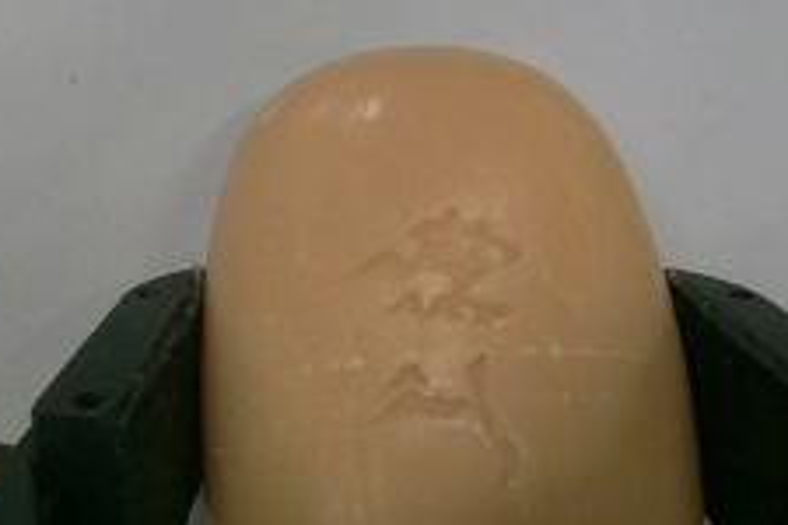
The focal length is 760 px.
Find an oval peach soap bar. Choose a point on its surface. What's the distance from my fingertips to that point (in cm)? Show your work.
Where the fingertips would meet: at (418, 330), depth ≈ 11.4 cm
Oval peach soap bar: at (453, 467), depth ≈ 7.0 cm
Ahead = object depth − fingertip depth = 7.0 − 11.4 = -4.4 cm
Right of the fingertips ≈ 0.0 cm
Down from the fingertips ≈ 1.0 cm
Total distance = √(ahead² + right² + down²) = √((-4.4)² + 0.0² + 1.0²) = 4.5 cm
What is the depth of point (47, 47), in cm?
12.7
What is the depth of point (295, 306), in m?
0.078
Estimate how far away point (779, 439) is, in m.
0.071
